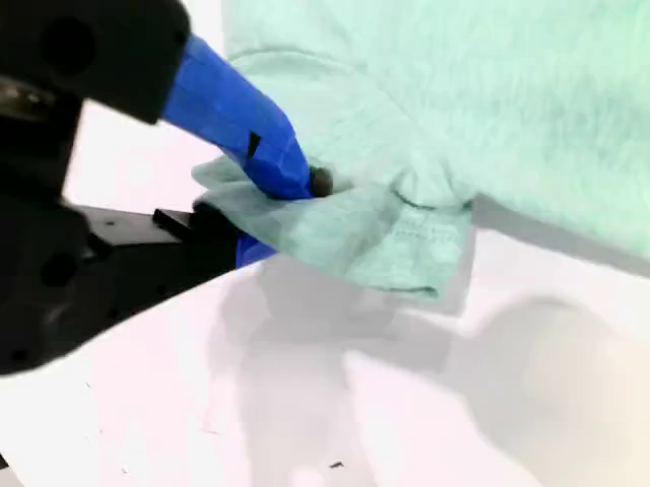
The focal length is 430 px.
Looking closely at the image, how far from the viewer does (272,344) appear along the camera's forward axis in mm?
143

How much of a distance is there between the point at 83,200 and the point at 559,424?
0.210 meters

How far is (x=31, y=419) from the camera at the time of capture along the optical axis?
0.235m

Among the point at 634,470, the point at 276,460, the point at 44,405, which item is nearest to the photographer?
the point at 634,470

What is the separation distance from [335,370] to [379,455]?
2.7 centimetres

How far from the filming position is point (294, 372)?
13.9 centimetres

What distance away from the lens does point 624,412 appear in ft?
0.295

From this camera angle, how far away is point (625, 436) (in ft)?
0.296

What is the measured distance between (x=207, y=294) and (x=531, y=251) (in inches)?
4.44

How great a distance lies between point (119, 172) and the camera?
0.622 ft

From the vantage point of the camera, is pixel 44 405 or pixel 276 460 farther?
pixel 44 405

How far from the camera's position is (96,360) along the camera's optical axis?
0.204 m

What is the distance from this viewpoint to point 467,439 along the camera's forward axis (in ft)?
0.355

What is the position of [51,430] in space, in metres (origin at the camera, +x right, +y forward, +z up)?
(-0.148, 0.225, -0.108)

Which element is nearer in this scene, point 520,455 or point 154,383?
point 520,455

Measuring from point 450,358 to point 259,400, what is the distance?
7.3 cm

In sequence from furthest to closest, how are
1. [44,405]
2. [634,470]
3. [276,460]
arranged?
[44,405], [276,460], [634,470]

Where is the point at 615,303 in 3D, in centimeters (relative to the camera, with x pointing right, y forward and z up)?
(5.4, 8.9, -1.5)

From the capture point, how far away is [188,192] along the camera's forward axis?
0.535 feet

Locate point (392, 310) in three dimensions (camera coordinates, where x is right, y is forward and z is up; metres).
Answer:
(0.012, 0.117, -0.023)

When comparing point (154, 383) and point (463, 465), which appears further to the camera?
point (154, 383)

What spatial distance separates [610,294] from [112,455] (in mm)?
214

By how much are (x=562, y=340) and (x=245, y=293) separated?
3.84 inches
